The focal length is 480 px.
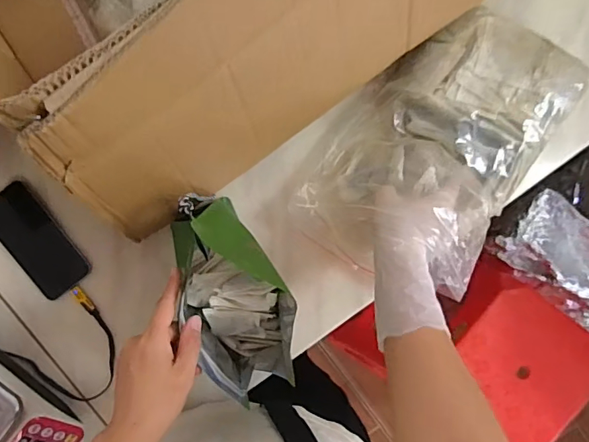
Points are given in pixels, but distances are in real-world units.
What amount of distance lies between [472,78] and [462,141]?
64 millimetres

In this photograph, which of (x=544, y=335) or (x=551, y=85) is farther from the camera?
(x=544, y=335)

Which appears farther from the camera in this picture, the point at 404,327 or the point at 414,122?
the point at 414,122

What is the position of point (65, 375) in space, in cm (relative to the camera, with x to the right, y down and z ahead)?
(-29.5, 19.8, 54.7)

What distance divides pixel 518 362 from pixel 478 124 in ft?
1.86

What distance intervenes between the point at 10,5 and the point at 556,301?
3.584 feet

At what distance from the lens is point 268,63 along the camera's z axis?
1.487 feet

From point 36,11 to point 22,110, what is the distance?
0.29 metres

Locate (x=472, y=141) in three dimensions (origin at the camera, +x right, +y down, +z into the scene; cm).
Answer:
(18.1, -7.8, 57.7)

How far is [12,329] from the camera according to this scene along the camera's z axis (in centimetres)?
54.0

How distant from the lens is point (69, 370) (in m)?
0.55

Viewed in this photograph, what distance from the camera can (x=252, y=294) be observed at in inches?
18.53

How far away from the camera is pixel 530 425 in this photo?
38.54 inches

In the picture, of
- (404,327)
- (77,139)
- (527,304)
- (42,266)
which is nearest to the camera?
(77,139)

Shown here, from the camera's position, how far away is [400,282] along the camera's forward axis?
45.9 cm

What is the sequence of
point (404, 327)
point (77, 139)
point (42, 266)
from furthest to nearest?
point (42, 266) → point (404, 327) → point (77, 139)

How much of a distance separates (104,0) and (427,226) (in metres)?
0.42

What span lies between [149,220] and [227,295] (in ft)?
0.42

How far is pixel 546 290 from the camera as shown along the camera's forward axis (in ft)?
3.45

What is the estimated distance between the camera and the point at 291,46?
0.46 meters

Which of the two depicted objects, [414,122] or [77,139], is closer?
[77,139]

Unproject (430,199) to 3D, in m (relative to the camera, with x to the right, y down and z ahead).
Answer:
(0.137, -0.017, 0.558)

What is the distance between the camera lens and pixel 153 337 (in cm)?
37.7
